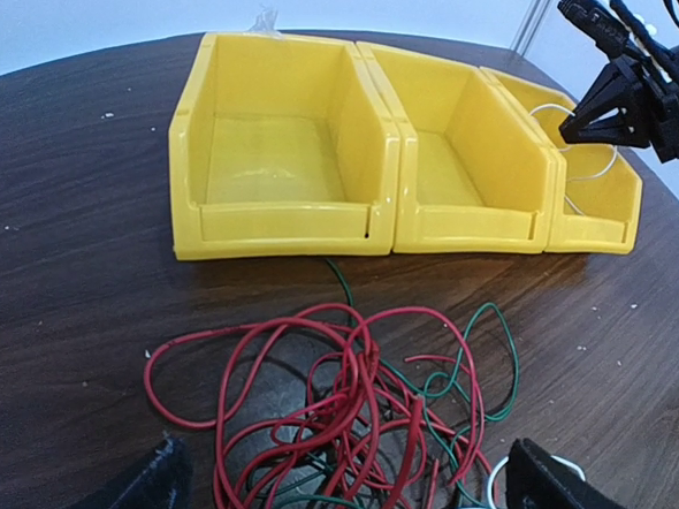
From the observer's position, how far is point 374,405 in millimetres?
154

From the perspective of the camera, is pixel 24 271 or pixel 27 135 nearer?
pixel 24 271

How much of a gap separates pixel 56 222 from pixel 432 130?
1.093 feet

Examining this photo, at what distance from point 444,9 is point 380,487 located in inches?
27.85

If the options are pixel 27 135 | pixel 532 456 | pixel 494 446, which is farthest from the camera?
pixel 27 135

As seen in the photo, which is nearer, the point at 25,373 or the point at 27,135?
the point at 25,373

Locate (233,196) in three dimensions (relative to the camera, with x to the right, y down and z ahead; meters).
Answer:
(-0.073, -0.040, 0.257)

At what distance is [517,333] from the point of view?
237mm

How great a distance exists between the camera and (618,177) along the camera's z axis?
0.930 ft

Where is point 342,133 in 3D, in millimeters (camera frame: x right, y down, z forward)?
(2, -91, 282)

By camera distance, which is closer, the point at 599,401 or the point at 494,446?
the point at 494,446

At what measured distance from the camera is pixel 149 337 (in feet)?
0.61

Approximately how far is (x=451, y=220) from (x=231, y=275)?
0.442ft

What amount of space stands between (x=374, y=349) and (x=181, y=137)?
13.9cm

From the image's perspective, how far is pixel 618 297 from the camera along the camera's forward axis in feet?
0.93

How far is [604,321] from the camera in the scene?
0.852ft

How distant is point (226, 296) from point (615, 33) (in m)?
0.31

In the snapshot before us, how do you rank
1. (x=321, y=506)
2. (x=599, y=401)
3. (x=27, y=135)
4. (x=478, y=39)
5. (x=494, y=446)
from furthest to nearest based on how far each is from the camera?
(x=478, y=39), (x=27, y=135), (x=599, y=401), (x=494, y=446), (x=321, y=506)

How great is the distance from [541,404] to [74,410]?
264mm

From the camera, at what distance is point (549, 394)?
211mm

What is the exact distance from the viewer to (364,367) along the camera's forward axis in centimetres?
15.9

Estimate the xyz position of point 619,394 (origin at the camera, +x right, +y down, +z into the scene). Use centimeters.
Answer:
(20.4, 10.1, 21.9)

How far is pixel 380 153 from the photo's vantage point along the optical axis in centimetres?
20.8
